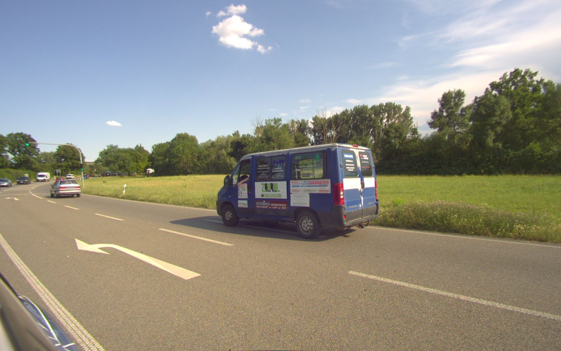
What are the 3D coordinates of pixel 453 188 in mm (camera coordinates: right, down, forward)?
(10066, 779, 16551)

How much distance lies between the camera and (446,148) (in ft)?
123

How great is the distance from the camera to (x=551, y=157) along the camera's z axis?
29.7 m

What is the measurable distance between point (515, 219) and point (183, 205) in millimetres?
13699

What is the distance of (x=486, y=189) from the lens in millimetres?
15449

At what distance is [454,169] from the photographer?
1422 inches

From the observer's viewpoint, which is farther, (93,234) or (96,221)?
(96,221)

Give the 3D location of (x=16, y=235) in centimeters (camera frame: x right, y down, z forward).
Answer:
(-694, 159, 781)

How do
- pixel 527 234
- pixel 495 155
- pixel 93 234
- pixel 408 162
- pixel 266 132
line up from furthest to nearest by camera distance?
pixel 266 132
pixel 495 155
pixel 93 234
pixel 527 234
pixel 408 162

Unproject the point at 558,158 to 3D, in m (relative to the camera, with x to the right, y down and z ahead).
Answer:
(28.85, -1.60, 29.77)

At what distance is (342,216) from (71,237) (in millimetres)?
6840

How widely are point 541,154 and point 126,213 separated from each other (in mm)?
38275

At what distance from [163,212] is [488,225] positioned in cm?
1130

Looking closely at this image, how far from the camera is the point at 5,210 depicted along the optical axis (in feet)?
49.8

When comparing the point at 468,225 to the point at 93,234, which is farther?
the point at 93,234

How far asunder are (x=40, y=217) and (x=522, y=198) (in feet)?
63.1

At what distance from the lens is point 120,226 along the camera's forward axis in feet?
29.7

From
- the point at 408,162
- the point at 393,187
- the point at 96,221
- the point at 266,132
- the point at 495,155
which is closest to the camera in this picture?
the point at 393,187

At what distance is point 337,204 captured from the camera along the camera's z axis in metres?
6.03

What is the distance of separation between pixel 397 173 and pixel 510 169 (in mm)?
35052

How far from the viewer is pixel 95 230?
8.52 metres

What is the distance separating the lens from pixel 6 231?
856 cm

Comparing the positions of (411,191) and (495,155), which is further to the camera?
(495,155)
